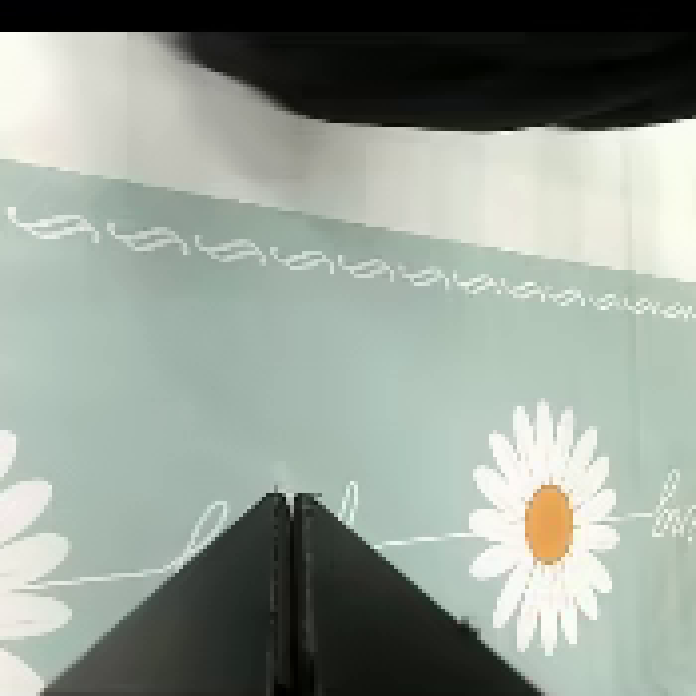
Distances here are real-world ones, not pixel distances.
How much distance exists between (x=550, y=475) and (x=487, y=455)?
1.93 inches

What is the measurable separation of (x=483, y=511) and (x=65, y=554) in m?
0.205

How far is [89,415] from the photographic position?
0.310 m

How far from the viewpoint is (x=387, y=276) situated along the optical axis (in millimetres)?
409

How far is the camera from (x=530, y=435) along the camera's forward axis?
0.466m

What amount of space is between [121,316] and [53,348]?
2.7 cm

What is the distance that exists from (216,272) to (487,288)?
0.502 feet

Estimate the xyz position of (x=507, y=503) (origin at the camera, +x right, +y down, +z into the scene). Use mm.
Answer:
(75, 73, 451)

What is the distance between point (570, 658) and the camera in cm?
47.4

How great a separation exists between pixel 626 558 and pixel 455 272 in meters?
0.193

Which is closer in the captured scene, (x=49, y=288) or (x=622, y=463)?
(x=49, y=288)

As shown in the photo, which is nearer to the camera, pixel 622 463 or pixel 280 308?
pixel 280 308

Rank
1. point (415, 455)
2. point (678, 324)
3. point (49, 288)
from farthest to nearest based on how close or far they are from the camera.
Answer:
point (678, 324), point (415, 455), point (49, 288)

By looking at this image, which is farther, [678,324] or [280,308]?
[678,324]

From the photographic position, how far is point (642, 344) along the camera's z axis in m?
0.539

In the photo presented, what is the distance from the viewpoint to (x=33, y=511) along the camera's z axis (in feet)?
0.965

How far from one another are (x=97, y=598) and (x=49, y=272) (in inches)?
4.22

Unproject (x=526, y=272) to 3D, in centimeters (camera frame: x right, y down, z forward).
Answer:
(8.7, -3.7, 47.3)

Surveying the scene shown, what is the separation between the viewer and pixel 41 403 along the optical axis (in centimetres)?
30.0

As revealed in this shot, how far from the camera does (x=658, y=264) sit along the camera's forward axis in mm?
555

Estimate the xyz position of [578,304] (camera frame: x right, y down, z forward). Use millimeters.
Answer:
(119, -22, 501)

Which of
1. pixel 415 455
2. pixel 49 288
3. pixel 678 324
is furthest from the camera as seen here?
pixel 678 324

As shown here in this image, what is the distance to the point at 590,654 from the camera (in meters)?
0.485
